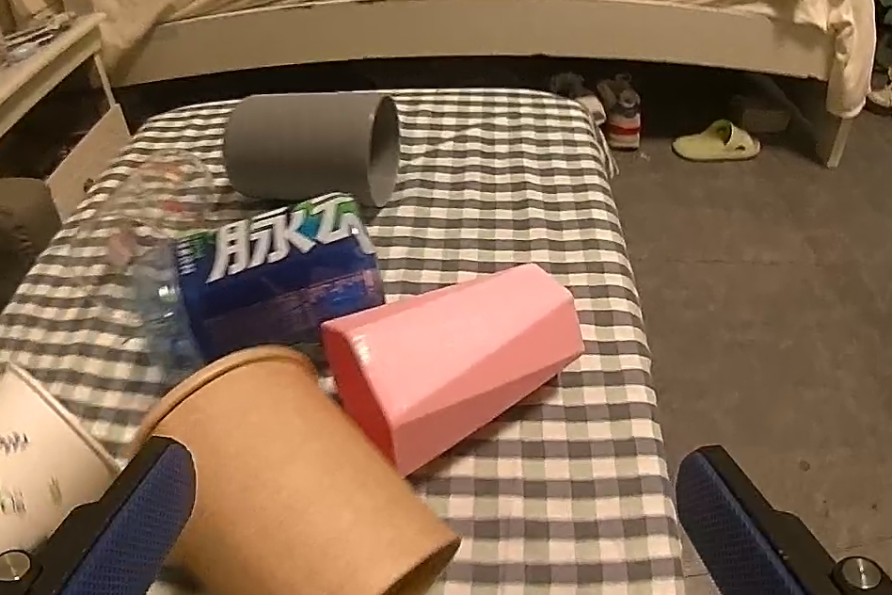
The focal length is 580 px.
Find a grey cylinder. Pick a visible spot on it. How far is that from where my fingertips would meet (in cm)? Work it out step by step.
Where the fingertips would meet: pixel (443, 437), depth ≈ 12.9 cm
Grey cylinder: pixel (305, 144), depth ≈ 32.4 cm
Ahead = object depth − fingertip depth = 32.4 − 12.9 = 19.5 cm
Right of the fingertips ≈ -7.8 cm
Down from the fingertips ≈ -11.3 cm
Straight-line distance = √(ahead² + right² + down²) = √(19.5² + (-7.8)² + (-11.3)²) = 23.8 cm
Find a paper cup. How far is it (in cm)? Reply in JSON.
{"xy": [27, 462], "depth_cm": 15.5}
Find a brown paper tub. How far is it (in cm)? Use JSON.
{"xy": [310, 543], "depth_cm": 14.5}
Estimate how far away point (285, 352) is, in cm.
19.6
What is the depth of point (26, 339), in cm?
29.6
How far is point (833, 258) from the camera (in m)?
1.052
